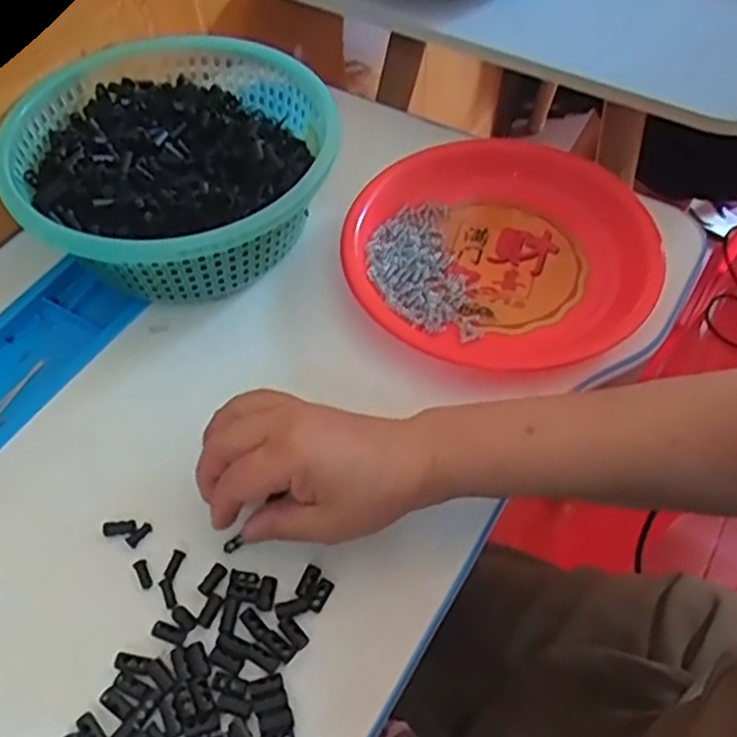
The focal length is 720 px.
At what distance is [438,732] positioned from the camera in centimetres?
49.7

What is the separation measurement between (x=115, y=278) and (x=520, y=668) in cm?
40.6

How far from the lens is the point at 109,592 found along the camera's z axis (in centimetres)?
41.6

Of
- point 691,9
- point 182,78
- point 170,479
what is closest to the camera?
point 170,479

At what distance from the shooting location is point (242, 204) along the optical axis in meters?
0.505

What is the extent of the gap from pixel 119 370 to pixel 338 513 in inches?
8.47

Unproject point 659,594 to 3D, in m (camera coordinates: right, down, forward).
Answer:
(0.204, 0.158, 0.511)

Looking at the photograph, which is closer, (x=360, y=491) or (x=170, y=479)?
(x=360, y=491)

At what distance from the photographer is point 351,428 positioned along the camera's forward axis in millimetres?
402

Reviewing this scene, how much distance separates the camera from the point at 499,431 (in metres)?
0.386

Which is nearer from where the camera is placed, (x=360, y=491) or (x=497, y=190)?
(x=360, y=491)

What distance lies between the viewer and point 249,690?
0.380 metres

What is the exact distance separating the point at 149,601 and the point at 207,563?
0.037 m

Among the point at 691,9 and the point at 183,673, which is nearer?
the point at 183,673

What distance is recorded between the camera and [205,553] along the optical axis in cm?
42.7

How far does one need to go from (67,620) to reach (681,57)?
0.906 metres

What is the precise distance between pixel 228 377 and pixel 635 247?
1.061ft

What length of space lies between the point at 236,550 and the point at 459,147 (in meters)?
0.373

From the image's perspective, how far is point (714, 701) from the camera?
321 mm

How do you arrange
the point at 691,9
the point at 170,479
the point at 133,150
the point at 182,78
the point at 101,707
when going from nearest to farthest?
the point at 101,707 → the point at 170,479 → the point at 133,150 → the point at 182,78 → the point at 691,9

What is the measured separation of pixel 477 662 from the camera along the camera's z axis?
1.699ft

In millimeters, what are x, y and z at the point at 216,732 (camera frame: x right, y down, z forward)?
(-78, 186, 369)

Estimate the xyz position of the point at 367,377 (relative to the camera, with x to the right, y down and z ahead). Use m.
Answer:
(0.000, 0.006, 0.486)
